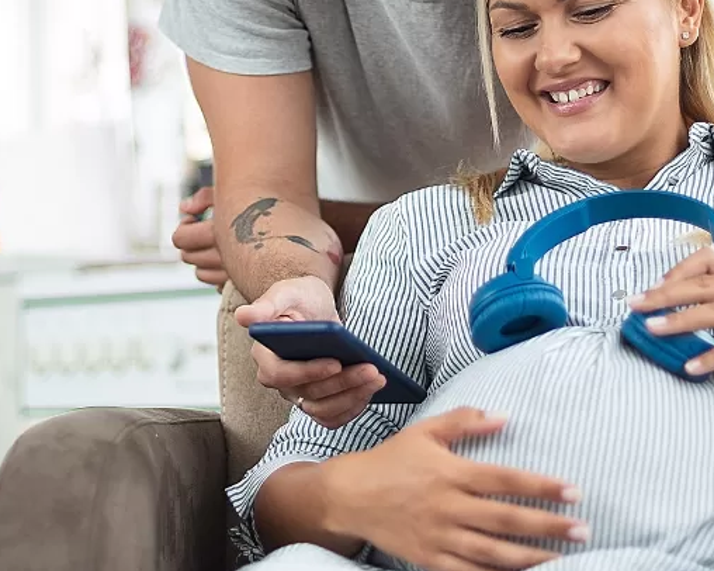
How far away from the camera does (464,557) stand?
3.18 feet

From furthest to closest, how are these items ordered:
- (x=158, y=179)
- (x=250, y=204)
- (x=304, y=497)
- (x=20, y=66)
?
(x=20, y=66) → (x=158, y=179) → (x=250, y=204) → (x=304, y=497)

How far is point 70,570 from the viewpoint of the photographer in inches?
43.4

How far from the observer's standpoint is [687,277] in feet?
3.31

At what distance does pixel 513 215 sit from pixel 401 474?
0.36m

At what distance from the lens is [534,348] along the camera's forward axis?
1090 millimetres

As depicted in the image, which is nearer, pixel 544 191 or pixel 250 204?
pixel 544 191

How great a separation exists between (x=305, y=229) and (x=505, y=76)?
305 millimetres

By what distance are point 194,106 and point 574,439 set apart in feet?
7.82

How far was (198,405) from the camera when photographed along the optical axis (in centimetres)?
249

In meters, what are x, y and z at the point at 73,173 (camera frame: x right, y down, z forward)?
(-0.65, -0.26, 3.39)

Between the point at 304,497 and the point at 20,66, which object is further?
the point at 20,66

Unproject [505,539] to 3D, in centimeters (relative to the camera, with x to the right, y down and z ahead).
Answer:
(10, 17, 99)

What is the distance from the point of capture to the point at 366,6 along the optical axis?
1.61 meters

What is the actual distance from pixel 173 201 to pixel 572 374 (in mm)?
2383

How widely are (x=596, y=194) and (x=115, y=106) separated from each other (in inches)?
95.7

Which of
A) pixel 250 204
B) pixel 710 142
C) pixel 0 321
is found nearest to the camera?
pixel 710 142

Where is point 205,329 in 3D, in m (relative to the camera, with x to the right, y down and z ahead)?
(-0.25, 0.07, 2.47)

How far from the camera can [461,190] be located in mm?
1332

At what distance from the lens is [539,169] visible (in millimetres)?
1299

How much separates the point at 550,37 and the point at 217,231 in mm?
479

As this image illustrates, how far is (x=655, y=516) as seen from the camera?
0.97 meters
